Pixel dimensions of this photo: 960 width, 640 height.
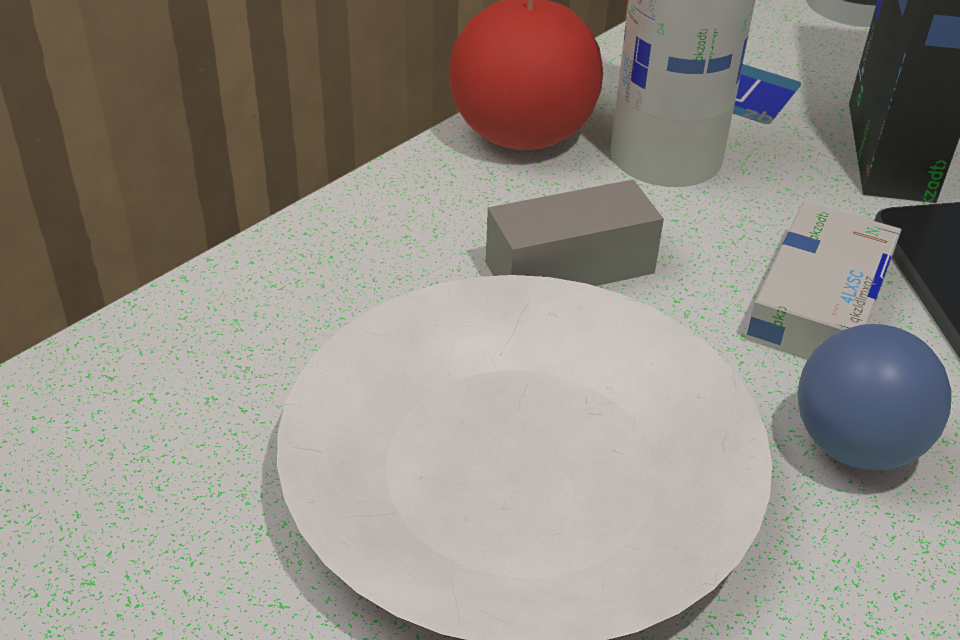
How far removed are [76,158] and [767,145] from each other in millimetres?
551

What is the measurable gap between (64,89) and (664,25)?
0.519 m

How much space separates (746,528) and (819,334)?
12.0cm

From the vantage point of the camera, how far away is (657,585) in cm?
40.2

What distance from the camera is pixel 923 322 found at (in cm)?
53.1

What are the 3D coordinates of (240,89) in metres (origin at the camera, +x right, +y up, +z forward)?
(-0.207, 0.199, 1.010)

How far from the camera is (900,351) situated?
17.06 inches

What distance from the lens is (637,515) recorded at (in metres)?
0.439

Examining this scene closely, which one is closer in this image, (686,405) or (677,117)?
(686,405)

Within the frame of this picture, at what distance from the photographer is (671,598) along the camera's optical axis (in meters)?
0.392

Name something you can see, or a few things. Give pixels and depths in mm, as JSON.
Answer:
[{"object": "block", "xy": [576, 235], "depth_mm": 519}, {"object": "box", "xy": [821, 279], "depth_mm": 515}]

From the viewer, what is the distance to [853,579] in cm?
42.5

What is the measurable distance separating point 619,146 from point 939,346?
0.189m

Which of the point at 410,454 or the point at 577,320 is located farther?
the point at 577,320

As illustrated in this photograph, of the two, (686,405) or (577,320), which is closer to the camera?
(686,405)

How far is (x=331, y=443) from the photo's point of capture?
0.449 metres

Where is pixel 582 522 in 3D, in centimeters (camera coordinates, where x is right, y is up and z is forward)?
(3.8, -7.6, 43.6)

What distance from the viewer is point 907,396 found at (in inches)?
16.79
